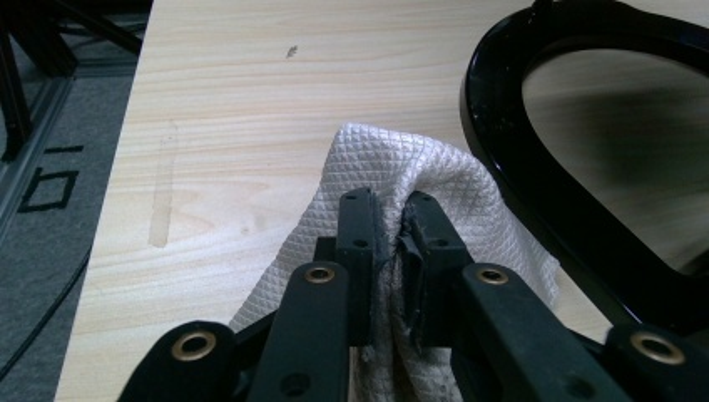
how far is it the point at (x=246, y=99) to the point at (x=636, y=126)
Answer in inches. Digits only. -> 10.6
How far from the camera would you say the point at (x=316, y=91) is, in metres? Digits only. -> 0.253
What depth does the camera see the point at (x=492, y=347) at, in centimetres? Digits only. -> 5.8
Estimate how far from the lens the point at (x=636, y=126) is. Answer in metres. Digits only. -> 0.248
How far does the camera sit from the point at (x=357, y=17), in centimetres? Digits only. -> 30.4
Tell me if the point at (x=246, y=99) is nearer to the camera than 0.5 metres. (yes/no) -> Yes
